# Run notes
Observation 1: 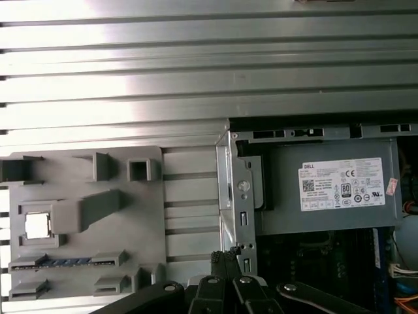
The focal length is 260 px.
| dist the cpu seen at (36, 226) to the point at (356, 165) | 39.8 cm |
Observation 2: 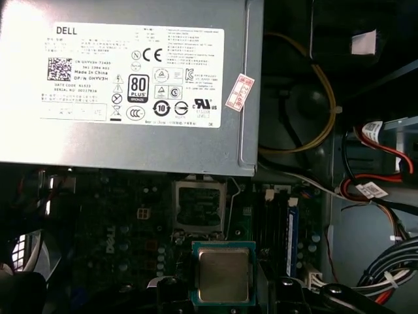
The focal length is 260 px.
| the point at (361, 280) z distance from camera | 20.9 cm |
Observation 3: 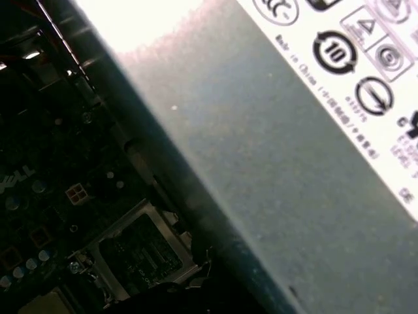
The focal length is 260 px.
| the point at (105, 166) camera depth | 16.6 cm |
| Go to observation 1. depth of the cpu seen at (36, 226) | 35.3 cm |
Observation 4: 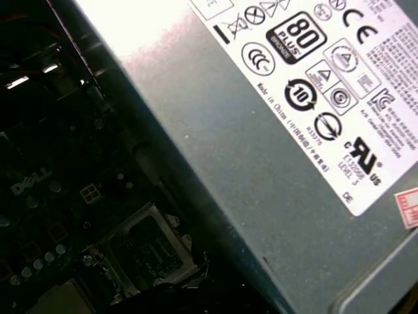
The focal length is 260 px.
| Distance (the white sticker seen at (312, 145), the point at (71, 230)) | 16.8 cm |
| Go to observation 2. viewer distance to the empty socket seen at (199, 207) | 24.7 cm |
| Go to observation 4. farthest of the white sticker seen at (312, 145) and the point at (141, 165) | The point at (141, 165) |
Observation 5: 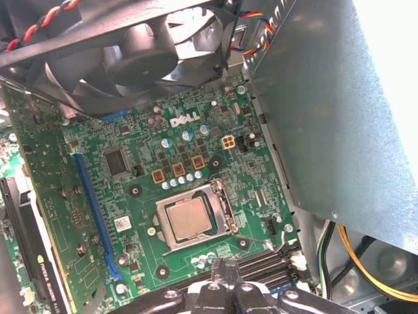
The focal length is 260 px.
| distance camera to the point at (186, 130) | 23.1 cm |
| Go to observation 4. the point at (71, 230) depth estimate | 16.8 cm |
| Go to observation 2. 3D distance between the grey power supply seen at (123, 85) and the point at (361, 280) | 22.9 cm |
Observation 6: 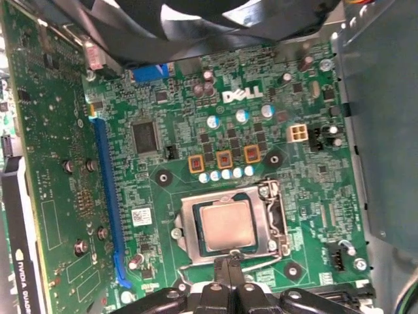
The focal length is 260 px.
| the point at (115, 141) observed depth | 17.7 cm |
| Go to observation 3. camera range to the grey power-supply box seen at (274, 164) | 3.2 cm |
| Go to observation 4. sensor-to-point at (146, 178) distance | 18.5 cm |
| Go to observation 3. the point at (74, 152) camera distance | 16.5 cm |
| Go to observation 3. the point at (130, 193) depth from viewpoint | 16.5 cm |
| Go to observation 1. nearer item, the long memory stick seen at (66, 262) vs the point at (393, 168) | The point at (393, 168) |
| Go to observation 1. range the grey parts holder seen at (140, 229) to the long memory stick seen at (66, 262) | 11.0 cm |
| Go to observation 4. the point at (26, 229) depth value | 16.5 cm |
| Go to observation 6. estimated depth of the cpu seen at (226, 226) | 16.7 cm |
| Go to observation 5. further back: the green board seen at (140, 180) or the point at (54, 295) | The green board seen at (140, 180) |
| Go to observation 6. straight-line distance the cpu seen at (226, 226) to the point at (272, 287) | 5.3 cm |
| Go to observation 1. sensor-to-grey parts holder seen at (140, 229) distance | 37.1 cm |
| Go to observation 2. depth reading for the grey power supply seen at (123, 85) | 10.9 cm |
